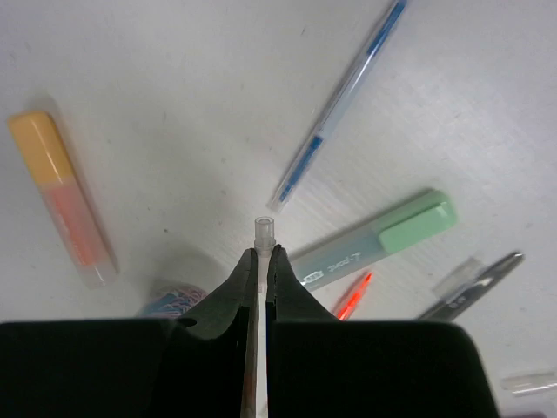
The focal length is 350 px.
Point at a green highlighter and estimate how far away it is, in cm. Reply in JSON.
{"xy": [428, 215], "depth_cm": 19.3}
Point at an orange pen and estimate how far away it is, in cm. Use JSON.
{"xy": [33, 130], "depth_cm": 20.0}
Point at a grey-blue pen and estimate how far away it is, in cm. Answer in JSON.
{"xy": [339, 102], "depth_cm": 19.2}
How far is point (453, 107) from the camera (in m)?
0.188
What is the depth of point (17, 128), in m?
0.200
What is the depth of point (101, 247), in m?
0.230
